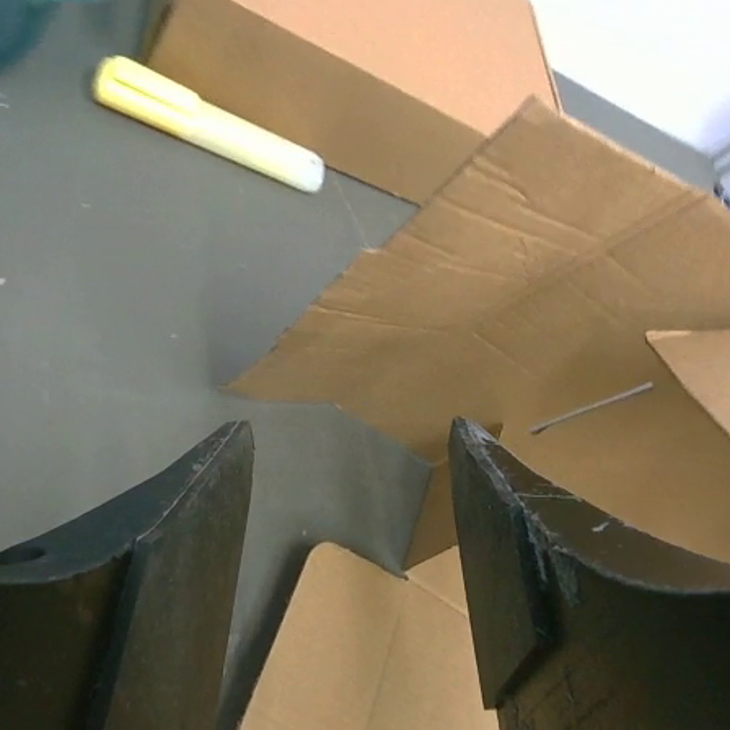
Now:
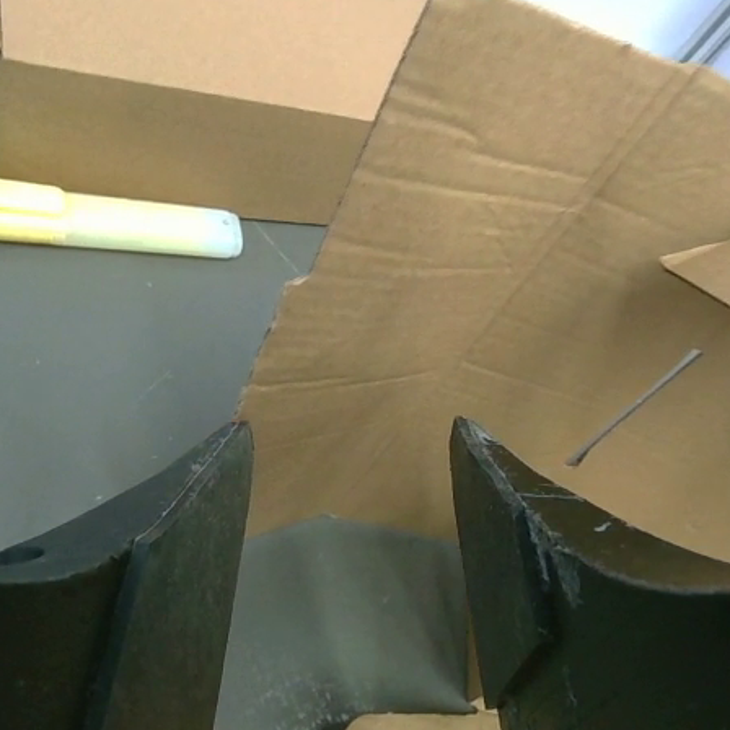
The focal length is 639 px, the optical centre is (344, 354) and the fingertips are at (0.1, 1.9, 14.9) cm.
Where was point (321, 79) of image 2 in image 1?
[424, 71]
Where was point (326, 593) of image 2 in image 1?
[320, 460]
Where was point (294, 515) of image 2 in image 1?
[311, 396]
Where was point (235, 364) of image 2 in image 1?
[295, 275]
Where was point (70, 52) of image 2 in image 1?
out of view
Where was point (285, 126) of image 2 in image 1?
[385, 101]
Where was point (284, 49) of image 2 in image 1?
[400, 38]
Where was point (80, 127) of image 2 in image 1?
[229, 51]
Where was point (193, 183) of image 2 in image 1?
[297, 123]
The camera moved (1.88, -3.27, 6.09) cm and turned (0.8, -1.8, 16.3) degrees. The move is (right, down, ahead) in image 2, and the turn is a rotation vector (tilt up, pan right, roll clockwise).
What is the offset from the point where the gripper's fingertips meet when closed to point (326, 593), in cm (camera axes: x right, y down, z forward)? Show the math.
In image 1: (320, 460)
Lens distortion: small
With the camera's turn undone = (320, 460) rotated by (-0.8, 1.8, -16.3) degrees = (372, 469)
Disparity in y = 469 - 593 = -124 px
Pixels from centre = 469 - 354 = 115 px
Depth = (focal length * move down - pixels from centre * move ahead) / disparity = (639 * (-3.27) - 115 * 6.09) / (-124) = (-2089.53 - 700.35) / (-124) = -2789.88 / (-124) = 22.5 cm
Right of the camera = (x - centre x) * depth / focal length = (326 - 344) * 22.5 / 639 = -0.6 cm
Down from the camera = (y - centre y) * depth / focal length = (593 - 354) * 22.5 / 639 = 8.4 cm
From the fingertips = (right, down, depth) - fingertips = (-0.6, 8.4, 22.5) - (0.1, 1.9, 14.9) = (-0.7, 6.5, 7.6) cm
Would the fingertips close on that exact spot? no
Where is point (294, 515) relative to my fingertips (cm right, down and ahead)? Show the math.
In image 1: (311, 396)
Lens distortion: small
With the camera's turn undone = (311, 396) rotated by (-0.8, 1.8, -16.3) degrees = (345, 410)
Disparity in y = 410 - 515 = -105 px
Pixels from centre = 410 - 354 = 56 px
Depth = (focal length * move down - pixels from centre * move ahead) / disparity = (639 * (-3.27) - 56 * 6.09) / (-105) = (-2089.53 - 341.04) / (-105) = -2430.57 / (-105) = 23.1 cm
Right of the camera = (x - centre x) * depth / focal length = (294 - 344) * 23.1 / 639 = -1.8 cm
Down from the camera = (y - centre y) * depth / focal length = (515 - 354) * 23.1 / 639 = 5.8 cm
From the fingertips = (right, down, depth) - fingertips = (-1.8, 5.8, 23.1) - (0.1, 1.9, 14.9) = (-1.9, 3.9, 8.2) cm
Would the fingertips close on that exact spot? no
